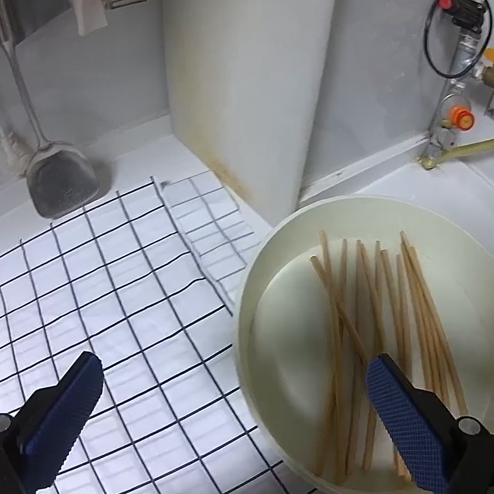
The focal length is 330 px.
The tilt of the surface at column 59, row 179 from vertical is 32°.
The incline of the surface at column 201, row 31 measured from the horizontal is 86°.
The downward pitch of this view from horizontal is 52°.
